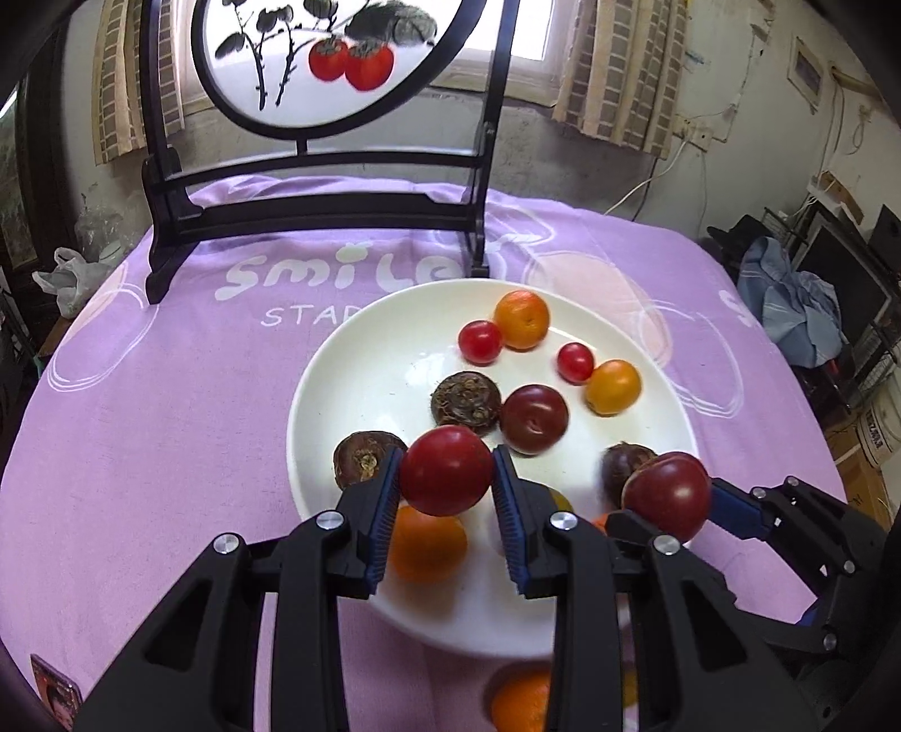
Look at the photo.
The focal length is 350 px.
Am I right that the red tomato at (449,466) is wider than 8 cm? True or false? false
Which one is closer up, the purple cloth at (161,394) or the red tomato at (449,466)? Should be the red tomato.
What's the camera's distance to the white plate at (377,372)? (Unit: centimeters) Maybe 22.7 cm.
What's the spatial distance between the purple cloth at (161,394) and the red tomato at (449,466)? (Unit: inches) Approximately 9.3 in.
